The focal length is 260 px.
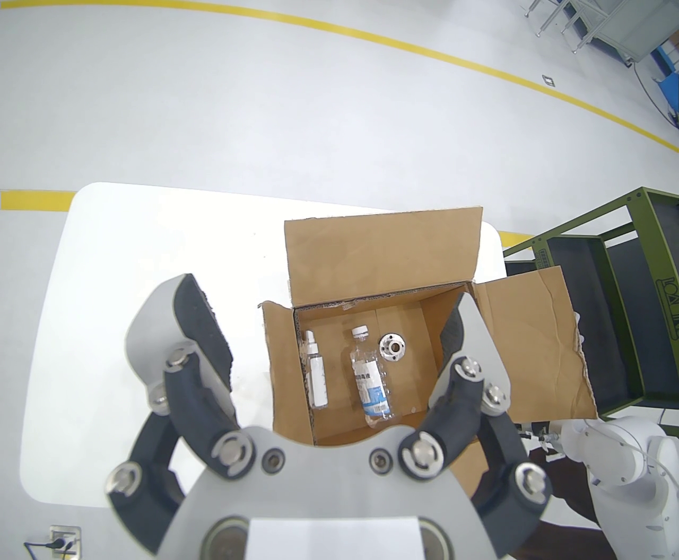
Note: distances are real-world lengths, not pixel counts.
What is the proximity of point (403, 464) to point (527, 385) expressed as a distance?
442mm

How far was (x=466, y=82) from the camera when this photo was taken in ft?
5.907

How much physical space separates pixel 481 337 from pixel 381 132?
66.67 inches

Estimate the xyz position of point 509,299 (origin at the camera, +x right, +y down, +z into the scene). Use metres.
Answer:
(0.285, 0.028, 0.397)

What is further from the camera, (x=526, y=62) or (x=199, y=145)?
(x=526, y=62)

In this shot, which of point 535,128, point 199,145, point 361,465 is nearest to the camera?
point 361,465

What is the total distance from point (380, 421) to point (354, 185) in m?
1.193

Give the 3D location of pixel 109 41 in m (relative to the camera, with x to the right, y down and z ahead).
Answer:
(-1.256, -1.361, 1.255)

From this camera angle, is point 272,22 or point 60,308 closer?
point 60,308

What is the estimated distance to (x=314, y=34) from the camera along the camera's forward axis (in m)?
1.585

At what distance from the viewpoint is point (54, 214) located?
1010 mm

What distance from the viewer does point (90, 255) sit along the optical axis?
1.522 ft

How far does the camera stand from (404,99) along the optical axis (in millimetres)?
1610

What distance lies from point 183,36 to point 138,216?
1638 mm

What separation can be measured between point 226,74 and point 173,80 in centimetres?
28.5

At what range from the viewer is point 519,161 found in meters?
1.702

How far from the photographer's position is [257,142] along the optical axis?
51.17 inches

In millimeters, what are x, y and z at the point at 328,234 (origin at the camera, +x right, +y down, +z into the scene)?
(-4, -63, 330)

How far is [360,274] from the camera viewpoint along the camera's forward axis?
0.363 m

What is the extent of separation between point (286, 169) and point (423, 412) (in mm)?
1235

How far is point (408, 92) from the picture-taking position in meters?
1.634

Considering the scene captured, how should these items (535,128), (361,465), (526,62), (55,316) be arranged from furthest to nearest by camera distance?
(526,62) → (535,128) → (55,316) → (361,465)

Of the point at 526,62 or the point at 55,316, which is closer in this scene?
the point at 55,316
